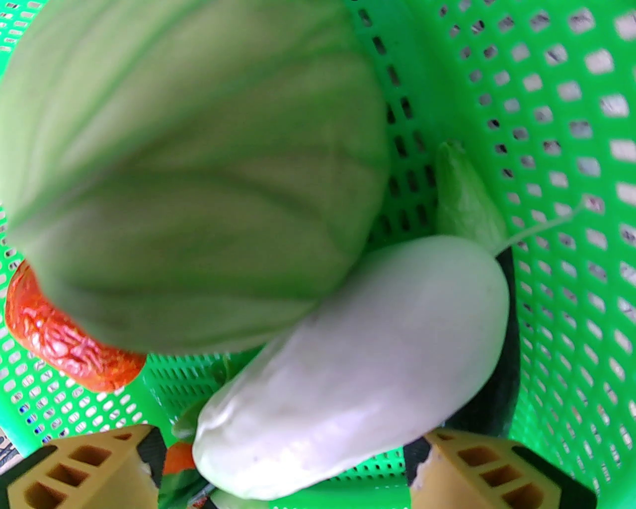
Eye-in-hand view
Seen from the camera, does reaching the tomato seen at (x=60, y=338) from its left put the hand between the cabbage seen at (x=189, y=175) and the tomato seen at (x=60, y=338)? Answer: no
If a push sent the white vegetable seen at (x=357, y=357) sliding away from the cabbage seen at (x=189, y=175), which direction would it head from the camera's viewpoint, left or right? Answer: right
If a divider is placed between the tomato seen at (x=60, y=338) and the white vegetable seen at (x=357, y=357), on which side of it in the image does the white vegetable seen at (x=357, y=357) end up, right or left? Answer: right
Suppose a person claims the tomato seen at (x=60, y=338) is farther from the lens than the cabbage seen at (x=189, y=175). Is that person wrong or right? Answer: right
